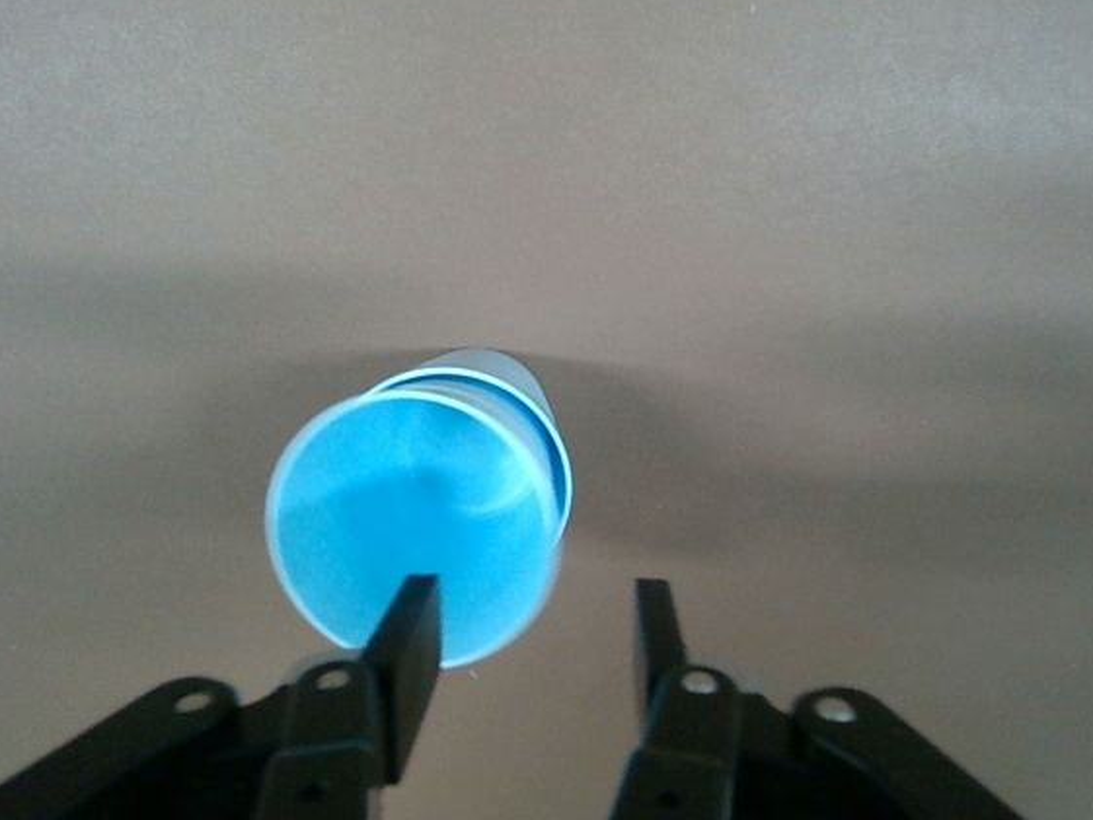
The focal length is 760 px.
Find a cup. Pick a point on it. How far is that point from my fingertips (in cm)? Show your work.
Where the fingertips would meet: at (535, 646), depth ≈ 16.4 cm
Cup: at (414, 521), depth ≈ 27.4 cm
Forward = object depth - fingertip depth = 27.4 - 16.4 = 11.0 cm
Right of the fingertips ≈ -5.1 cm
Down from the fingertips ≈ -0.4 cm
Total distance = √(forward² + right² + down²) = √(11.0² + (-5.1)² + (-0.4)²) = 12.1 cm
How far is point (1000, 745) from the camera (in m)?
0.35
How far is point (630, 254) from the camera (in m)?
0.30
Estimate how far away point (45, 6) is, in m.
0.28
